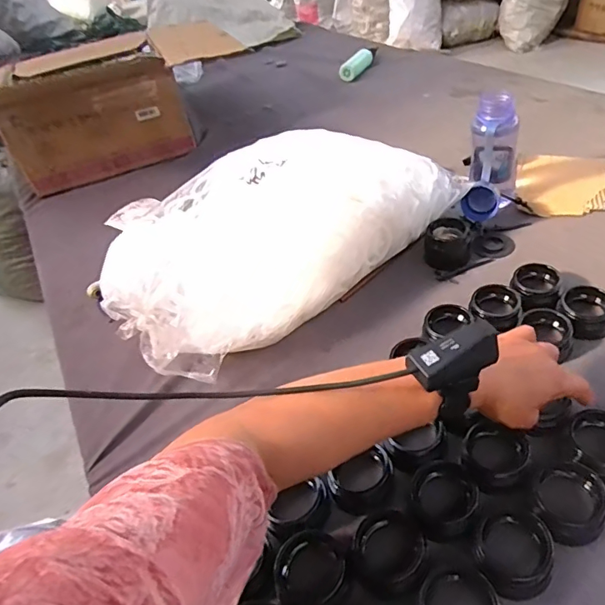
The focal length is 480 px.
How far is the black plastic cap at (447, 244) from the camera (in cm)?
71.7
